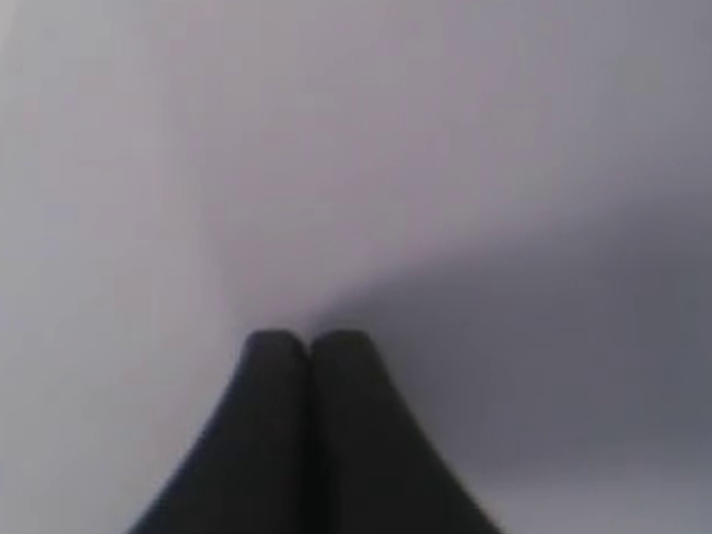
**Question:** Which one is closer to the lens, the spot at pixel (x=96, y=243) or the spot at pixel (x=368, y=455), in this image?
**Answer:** the spot at pixel (x=368, y=455)

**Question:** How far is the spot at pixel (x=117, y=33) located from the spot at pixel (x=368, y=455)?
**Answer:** approximately 5.2 cm

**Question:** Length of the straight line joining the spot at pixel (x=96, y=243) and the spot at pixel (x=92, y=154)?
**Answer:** approximately 1.0 cm

